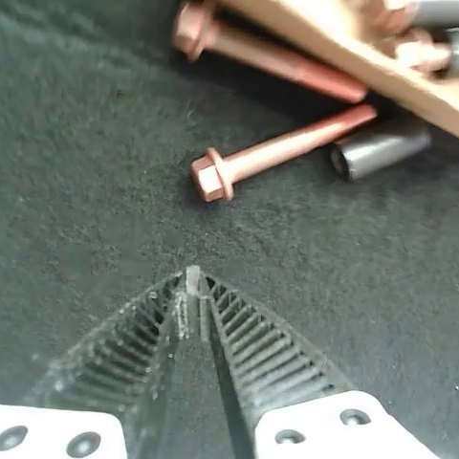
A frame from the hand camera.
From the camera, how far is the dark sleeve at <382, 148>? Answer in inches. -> Roughly 6.8in.
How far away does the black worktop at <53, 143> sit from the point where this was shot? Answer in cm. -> Roughly 15.2cm from the viewpoint.
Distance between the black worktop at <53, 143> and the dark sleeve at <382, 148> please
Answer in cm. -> Estimated: 12.3cm.
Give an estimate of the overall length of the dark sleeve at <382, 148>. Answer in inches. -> About 1.6in.
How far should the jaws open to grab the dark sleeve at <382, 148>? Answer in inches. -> Something like 0.7in.
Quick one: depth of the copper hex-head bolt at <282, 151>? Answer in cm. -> Close to 16.3cm.
